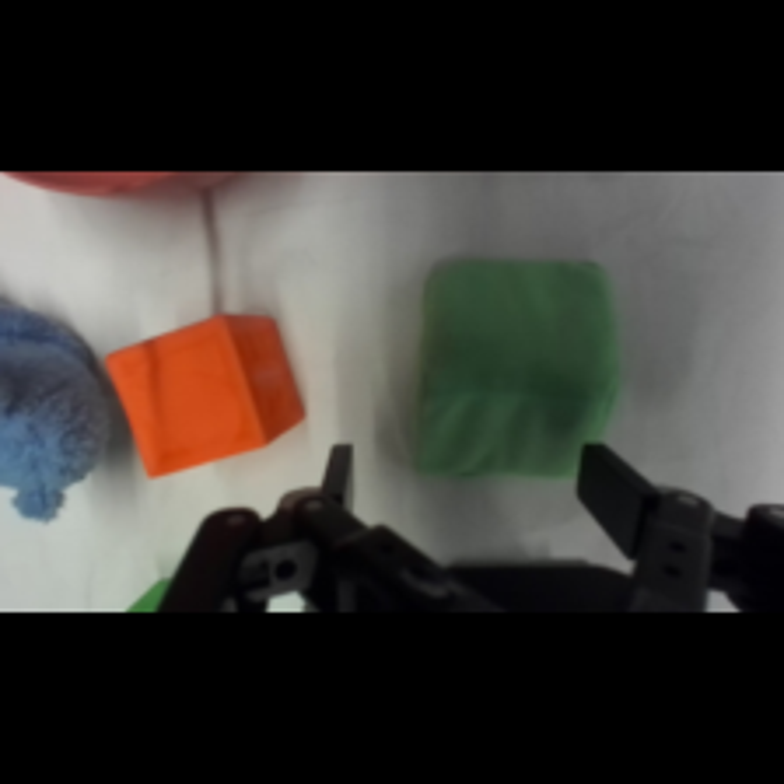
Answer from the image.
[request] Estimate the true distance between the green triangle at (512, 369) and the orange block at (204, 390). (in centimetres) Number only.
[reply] 12.1
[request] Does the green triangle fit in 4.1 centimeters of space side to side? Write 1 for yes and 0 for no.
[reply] 0
